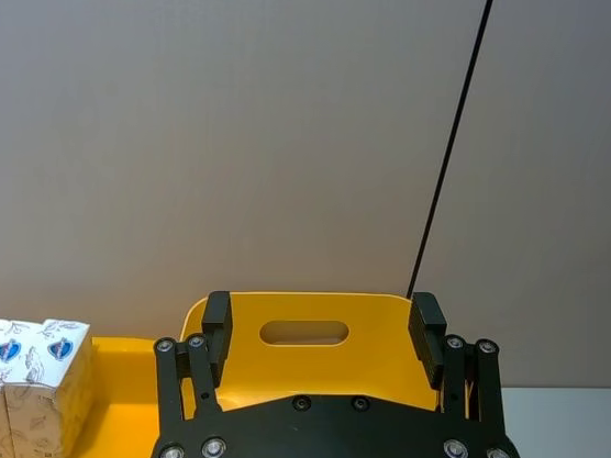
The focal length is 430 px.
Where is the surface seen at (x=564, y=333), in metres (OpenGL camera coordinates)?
(0.255, -0.103, -0.431)

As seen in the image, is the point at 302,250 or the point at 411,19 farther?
the point at 302,250

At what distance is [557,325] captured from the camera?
42.5 cm

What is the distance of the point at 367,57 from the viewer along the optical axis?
0.279 metres

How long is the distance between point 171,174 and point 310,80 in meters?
0.119

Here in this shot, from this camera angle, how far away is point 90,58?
26.5 cm

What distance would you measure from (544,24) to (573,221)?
6.53 inches

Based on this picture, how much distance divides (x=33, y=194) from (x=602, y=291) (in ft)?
1.619

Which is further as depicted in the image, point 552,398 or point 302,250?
point 552,398

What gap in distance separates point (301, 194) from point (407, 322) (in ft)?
0.509

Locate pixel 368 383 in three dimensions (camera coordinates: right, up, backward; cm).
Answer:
(6.1, -15.1, -42.5)

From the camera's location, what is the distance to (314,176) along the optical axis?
32.2 cm

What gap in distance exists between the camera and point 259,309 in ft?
1.228

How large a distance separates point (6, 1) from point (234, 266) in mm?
232

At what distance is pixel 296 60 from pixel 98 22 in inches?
4.85

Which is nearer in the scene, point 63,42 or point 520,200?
point 63,42

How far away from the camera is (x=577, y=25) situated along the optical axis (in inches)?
10.97

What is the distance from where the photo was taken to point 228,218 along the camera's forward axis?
33.4 cm

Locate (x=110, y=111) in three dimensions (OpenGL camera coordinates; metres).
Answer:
(-0.131, 0.079, -0.284)

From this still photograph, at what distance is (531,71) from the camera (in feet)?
0.959

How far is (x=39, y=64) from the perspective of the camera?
26.4cm

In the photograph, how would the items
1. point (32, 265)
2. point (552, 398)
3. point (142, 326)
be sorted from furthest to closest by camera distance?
point (552, 398) → point (142, 326) → point (32, 265)

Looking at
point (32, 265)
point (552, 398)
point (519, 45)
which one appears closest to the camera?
point (519, 45)
